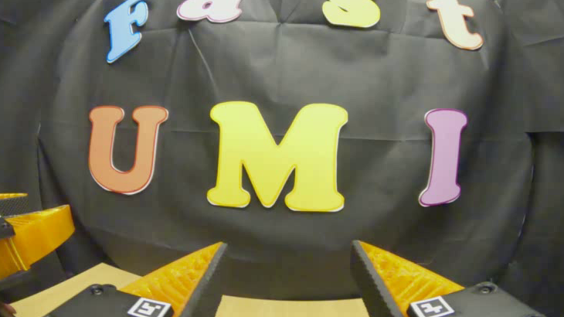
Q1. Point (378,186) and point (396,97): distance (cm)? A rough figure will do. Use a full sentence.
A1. The Euclidean distance from point (378,186) to point (396,97) measures 27 centimeters.

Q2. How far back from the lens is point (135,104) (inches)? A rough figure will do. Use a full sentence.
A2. Measured from the camera, point (135,104) is 23 inches away.

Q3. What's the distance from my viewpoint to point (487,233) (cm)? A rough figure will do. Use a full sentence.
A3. Measured from the camera, point (487,233) is 57 centimeters away.

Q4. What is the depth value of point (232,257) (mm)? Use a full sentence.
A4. The range from the camera to point (232,257) is 596 millimeters.

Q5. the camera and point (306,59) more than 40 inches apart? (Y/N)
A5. N

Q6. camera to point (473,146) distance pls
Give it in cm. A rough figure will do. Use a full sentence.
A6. The estimated depth of point (473,146) from the camera is 56 centimeters.

